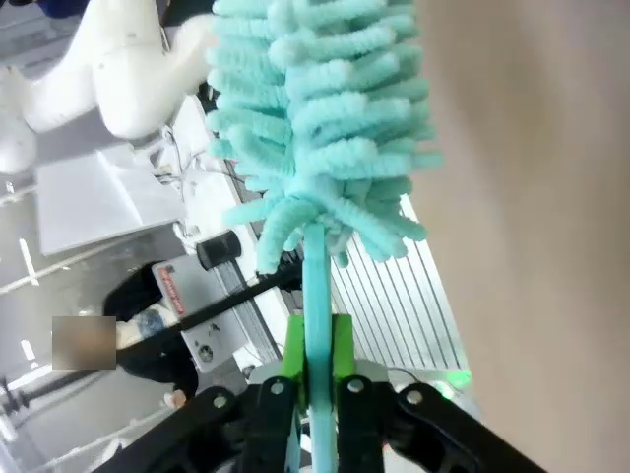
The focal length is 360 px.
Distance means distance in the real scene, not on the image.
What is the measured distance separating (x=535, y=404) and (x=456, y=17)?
17.67 inches

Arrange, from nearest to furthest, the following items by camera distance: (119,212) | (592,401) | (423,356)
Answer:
(592,401), (423,356), (119,212)

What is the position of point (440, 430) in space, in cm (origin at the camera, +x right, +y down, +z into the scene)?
(3.2, 4.7, 7.7)

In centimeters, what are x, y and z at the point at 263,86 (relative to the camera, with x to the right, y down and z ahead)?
(-1.6, -5.0, 10.4)

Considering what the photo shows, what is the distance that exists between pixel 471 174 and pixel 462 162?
16 mm

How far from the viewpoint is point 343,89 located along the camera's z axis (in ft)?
0.307

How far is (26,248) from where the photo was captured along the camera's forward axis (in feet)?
6.587

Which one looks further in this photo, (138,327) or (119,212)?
(138,327)

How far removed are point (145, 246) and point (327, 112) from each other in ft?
9.048

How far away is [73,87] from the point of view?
443 millimetres

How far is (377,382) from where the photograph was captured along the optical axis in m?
0.102

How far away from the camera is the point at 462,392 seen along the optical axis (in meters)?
0.606

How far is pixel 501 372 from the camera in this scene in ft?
1.260

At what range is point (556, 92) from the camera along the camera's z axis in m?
0.237

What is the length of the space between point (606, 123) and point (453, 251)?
0.734 feet

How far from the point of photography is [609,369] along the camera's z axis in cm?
26.3

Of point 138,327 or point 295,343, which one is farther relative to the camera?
point 138,327

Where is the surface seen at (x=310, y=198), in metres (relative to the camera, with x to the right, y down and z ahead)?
(-0.001, -0.013, 0.104)

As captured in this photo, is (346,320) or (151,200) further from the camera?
(151,200)

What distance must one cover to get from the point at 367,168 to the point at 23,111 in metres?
0.697

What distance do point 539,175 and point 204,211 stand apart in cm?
90.5

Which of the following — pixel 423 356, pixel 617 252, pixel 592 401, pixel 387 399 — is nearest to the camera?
pixel 387 399

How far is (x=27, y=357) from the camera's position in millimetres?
1807
